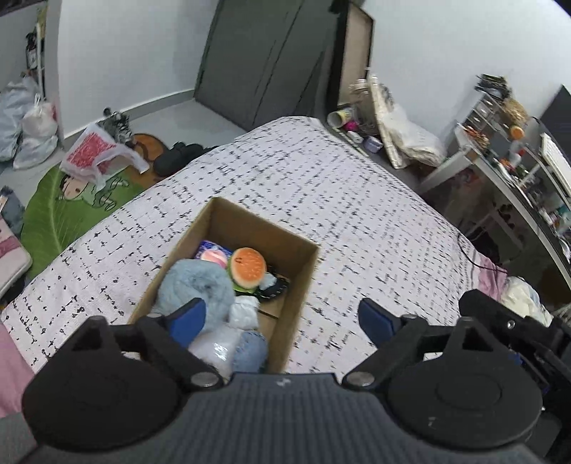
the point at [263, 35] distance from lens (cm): 108.9
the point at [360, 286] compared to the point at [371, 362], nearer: point at [371, 362]
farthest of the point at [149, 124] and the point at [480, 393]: point at [149, 124]
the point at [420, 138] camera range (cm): 85.4
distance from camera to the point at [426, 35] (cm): 73.7
